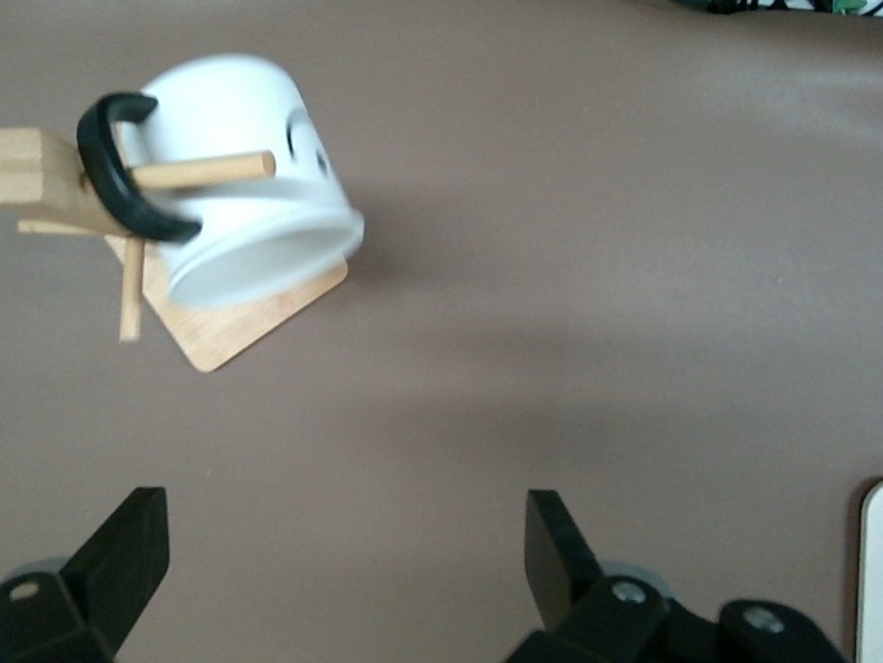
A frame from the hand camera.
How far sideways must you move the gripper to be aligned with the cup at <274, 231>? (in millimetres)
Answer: left by 34
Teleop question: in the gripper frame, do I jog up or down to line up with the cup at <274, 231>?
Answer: up
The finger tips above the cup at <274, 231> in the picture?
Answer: no
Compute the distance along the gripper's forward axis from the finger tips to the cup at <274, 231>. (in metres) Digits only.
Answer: 0.083
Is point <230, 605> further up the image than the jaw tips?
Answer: no
